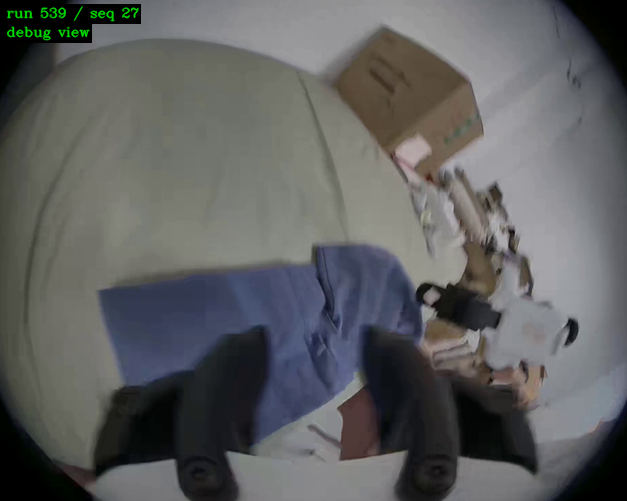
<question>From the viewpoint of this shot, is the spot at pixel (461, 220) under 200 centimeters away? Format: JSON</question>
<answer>{"result": true}</answer>
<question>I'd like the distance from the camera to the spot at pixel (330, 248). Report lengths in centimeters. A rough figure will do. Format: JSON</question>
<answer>{"result_cm": 30}</answer>
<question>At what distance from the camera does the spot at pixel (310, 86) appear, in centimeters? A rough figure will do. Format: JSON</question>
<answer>{"result_cm": 65}</answer>
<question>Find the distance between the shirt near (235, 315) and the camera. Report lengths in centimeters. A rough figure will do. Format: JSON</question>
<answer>{"result_cm": 18}</answer>
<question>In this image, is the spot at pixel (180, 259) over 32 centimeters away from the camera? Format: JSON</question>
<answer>{"result": false}</answer>
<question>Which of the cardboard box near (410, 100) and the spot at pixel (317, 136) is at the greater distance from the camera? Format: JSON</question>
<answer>{"result": "cardboard box near (410, 100)"}</answer>
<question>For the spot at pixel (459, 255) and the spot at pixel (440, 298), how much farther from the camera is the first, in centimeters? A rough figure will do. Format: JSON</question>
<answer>{"result_cm": 72}</answer>
